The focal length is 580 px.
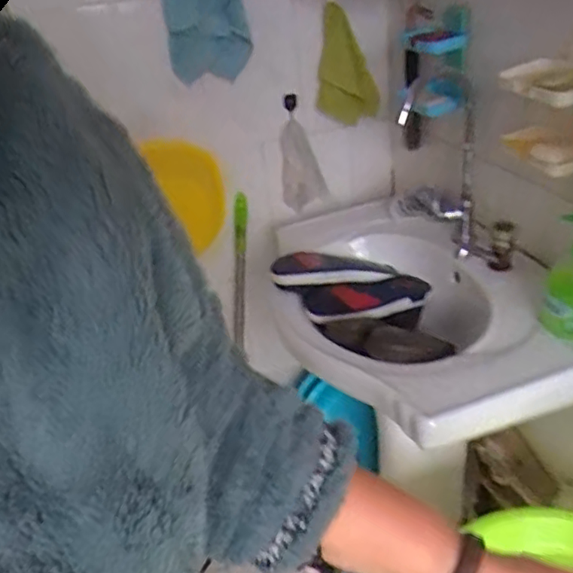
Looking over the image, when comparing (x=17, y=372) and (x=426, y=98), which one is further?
(x=426, y=98)

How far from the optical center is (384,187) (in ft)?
3.961

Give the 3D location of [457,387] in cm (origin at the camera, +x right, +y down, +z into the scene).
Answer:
(21.3, 12.6, 72.0)

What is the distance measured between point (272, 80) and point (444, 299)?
1.693 feet

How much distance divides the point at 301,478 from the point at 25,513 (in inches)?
8.67

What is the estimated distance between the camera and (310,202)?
1187mm

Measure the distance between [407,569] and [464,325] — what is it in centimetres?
64.1

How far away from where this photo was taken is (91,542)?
0.570 feet

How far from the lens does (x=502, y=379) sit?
0.717 meters

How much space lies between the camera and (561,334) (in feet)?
2.541

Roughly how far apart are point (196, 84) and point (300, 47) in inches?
8.06

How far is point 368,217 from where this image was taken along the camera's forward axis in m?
1.155

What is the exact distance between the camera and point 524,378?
2.333ft

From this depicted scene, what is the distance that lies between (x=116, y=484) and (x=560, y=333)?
2.389ft

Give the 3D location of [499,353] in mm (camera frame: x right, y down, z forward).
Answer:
(283, 89, 765)

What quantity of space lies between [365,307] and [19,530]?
78.9 centimetres

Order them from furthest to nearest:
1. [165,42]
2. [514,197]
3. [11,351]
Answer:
[165,42]
[514,197]
[11,351]

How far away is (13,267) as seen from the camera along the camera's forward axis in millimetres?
180

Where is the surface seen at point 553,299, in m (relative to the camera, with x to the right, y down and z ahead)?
(0.352, 0.017, 0.760)

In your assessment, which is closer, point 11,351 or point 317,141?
point 11,351

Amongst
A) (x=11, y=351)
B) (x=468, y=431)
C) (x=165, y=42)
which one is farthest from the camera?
(x=165, y=42)

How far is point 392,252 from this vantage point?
3.477ft

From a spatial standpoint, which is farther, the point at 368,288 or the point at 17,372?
the point at 368,288
